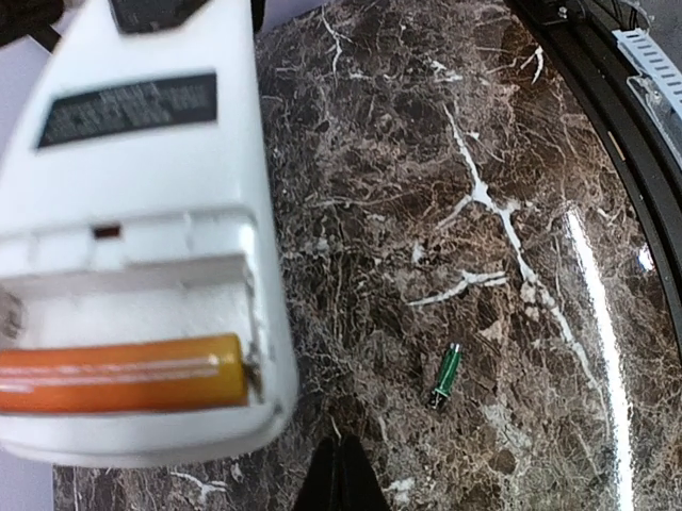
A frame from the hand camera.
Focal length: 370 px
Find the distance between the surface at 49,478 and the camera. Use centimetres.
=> 37.4 cm
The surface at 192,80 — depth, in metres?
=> 0.063 m
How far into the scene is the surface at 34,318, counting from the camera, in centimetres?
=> 4.5 cm
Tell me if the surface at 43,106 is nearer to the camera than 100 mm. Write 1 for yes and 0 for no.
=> 1
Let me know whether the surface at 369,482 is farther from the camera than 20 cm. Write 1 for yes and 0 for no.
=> 0
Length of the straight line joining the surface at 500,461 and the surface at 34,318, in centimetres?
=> 23.5 cm
